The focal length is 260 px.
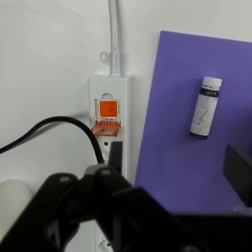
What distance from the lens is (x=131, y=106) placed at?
354 mm

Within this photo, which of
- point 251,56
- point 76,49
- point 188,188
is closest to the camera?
point 251,56

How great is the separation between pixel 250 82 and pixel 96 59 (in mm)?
199

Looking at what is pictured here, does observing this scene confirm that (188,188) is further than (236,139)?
Yes

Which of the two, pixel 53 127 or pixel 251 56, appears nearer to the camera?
pixel 251 56

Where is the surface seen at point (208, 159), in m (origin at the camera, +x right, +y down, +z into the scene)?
(0.116, 0.046, 0.359)

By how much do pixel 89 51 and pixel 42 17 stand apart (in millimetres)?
73

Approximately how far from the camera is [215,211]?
37.9cm

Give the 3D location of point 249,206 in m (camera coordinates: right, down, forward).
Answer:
(0.067, 0.043, 0.137)

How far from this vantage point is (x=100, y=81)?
313mm

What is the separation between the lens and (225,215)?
96 mm

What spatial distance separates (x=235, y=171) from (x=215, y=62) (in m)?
0.207

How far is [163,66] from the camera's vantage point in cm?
33.1

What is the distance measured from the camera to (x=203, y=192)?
0.374 metres

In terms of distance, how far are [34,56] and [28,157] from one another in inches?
6.02

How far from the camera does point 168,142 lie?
1.182 ft

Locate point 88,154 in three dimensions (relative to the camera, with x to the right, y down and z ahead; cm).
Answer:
(-5.5, 4.2, 38.2)

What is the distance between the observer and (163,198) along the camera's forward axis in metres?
0.386

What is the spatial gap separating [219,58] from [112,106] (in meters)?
0.146

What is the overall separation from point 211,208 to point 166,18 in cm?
27.3

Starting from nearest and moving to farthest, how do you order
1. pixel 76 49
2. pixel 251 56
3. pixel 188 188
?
pixel 251 56
pixel 76 49
pixel 188 188

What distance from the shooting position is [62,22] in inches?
13.08

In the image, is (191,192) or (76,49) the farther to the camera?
(191,192)
